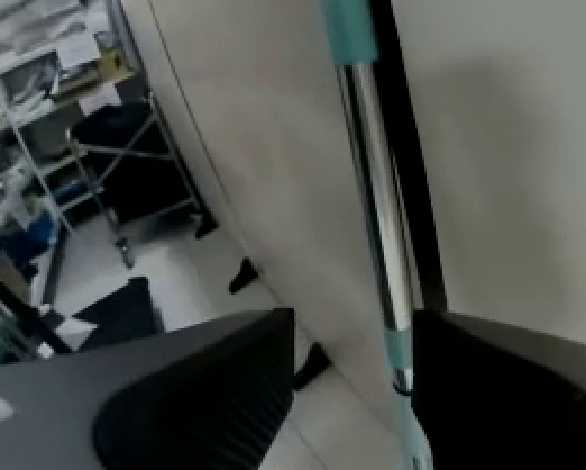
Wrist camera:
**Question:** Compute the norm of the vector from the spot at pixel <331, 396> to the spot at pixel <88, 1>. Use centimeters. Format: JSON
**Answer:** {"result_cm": 293.1}

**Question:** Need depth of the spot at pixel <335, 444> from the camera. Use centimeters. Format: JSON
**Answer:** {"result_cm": 89.2}

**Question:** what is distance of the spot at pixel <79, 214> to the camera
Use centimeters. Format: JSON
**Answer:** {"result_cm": 276.6}

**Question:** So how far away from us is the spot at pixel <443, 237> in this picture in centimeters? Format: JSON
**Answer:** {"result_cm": 21.3}

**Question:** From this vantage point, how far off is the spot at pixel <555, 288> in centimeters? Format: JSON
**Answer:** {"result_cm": 15.1}

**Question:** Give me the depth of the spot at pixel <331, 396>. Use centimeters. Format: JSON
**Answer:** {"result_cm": 99.5}

